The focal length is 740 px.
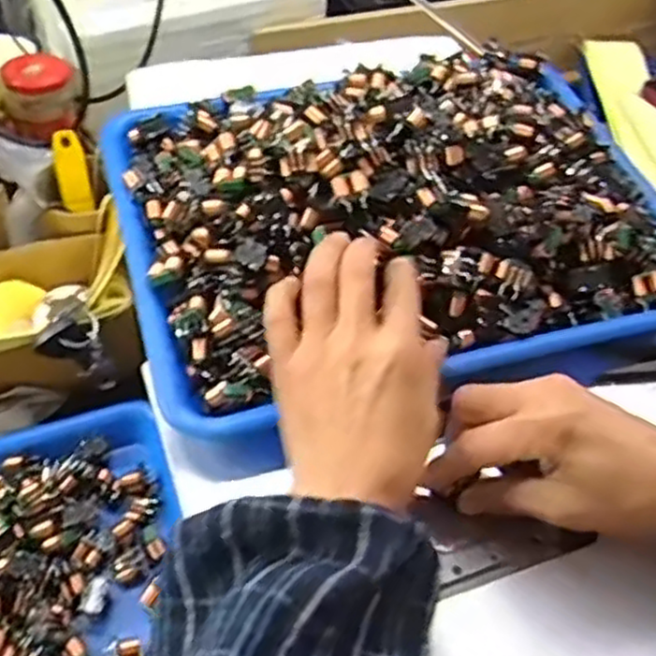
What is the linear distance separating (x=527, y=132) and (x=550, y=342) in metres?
0.13

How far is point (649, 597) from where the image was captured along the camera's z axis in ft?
1.10

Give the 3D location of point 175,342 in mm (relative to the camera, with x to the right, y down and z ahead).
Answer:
(-80, 7, 382)

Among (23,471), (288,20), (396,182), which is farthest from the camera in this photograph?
(288,20)

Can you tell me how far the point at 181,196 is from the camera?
42.5 centimetres

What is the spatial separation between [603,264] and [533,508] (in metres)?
0.17

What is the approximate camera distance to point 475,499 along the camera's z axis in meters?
0.35

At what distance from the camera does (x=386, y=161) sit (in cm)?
40.8

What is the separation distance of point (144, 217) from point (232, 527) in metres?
0.21

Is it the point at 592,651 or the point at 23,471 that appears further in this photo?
the point at 23,471

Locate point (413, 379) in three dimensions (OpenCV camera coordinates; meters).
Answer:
(0.037, 0.022, 0.328)

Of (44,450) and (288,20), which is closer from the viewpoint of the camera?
(44,450)

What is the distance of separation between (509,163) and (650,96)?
0.49 meters

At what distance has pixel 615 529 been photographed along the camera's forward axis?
1.049 ft

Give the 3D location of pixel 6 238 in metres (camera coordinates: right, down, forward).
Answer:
(-0.263, -0.073, 0.589)

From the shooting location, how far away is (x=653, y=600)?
1.097 feet

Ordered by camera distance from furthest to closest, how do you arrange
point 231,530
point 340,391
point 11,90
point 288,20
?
point 288,20, point 11,90, point 340,391, point 231,530

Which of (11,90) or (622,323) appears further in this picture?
(11,90)

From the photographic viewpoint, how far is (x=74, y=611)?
44.1 centimetres

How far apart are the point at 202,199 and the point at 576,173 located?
0.23m

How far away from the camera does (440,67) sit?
475 mm

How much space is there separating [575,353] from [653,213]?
0.11m

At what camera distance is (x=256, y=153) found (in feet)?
1.33
